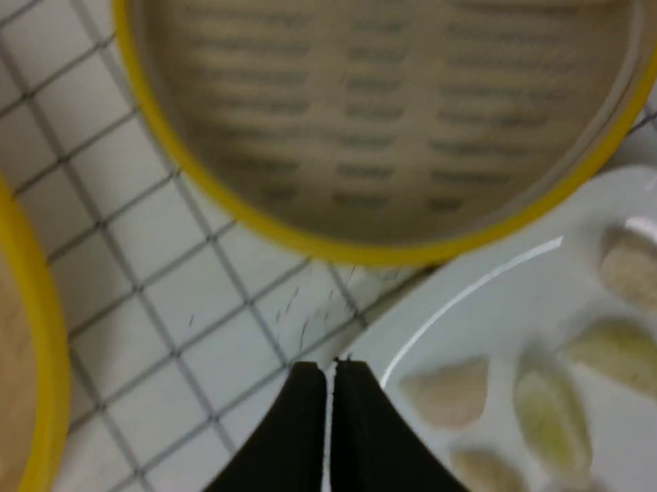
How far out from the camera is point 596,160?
28.4 cm

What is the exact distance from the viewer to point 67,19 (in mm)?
348

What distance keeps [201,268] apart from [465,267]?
0.470ft

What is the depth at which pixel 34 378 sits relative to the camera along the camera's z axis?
282 millimetres

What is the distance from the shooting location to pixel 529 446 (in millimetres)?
335

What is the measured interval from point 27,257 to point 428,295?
0.19 m

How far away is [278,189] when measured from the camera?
308mm

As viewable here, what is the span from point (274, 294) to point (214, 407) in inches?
2.74

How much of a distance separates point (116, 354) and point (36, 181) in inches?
4.18

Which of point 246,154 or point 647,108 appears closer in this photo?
point 246,154

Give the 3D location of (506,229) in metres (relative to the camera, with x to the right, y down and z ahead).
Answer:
(0.080, -0.007, 0.279)

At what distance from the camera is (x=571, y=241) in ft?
1.11

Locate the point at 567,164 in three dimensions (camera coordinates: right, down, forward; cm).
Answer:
(11.5, -3.9, 30.0)

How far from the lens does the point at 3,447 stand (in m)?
0.30

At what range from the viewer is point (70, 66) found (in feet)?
1.14

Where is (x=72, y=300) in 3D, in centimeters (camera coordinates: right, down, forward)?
(-14.1, 3.0, 34.0)

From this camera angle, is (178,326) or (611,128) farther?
(178,326)

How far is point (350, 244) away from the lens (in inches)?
10.80

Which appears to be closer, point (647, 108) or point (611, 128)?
point (611, 128)

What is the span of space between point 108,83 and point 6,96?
57mm
